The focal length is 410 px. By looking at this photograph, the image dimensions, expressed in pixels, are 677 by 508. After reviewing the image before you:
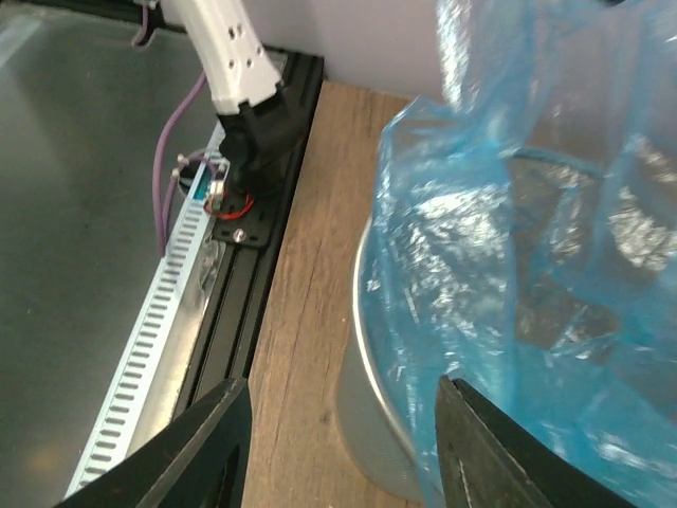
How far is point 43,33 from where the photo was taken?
26.21 inches

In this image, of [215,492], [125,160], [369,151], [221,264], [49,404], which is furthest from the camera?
[369,151]

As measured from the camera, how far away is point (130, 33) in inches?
27.23

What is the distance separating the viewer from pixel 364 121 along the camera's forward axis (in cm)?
65.3

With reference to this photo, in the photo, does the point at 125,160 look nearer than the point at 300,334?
No

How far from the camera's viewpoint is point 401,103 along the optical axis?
686 mm

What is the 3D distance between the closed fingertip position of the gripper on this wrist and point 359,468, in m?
0.355

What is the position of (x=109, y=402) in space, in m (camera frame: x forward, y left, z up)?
(0.406, 0.225, -0.148)

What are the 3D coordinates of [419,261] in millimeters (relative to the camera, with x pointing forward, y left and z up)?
(191, -38, -4)

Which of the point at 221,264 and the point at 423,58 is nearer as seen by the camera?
the point at 221,264

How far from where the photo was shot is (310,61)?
2.322 ft

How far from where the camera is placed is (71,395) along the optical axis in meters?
0.406

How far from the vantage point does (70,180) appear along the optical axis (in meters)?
0.532

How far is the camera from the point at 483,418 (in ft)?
0.232

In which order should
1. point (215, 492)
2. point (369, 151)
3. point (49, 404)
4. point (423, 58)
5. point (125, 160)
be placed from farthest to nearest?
point (423, 58), point (369, 151), point (125, 160), point (49, 404), point (215, 492)

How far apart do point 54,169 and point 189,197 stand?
7.18 inches

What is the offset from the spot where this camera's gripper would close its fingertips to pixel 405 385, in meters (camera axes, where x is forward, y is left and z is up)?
(0.086, -0.029, -0.023)

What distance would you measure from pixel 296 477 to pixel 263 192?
32.7 centimetres

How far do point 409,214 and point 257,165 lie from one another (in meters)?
0.301

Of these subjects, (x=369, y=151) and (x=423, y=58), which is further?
(x=423, y=58)

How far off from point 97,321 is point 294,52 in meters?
0.535

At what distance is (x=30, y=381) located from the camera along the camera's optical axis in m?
0.408

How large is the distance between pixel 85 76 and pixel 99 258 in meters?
0.332

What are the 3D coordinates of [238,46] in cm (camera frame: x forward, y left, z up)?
(39.6, 9.5, 20.1)

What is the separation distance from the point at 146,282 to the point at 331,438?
27.1 cm

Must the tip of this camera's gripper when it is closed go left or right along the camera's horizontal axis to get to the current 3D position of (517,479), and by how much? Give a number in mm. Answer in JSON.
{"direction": "right", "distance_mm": 23}

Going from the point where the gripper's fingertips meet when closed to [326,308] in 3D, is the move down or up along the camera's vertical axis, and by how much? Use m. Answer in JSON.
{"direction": "down", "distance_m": 0.030}
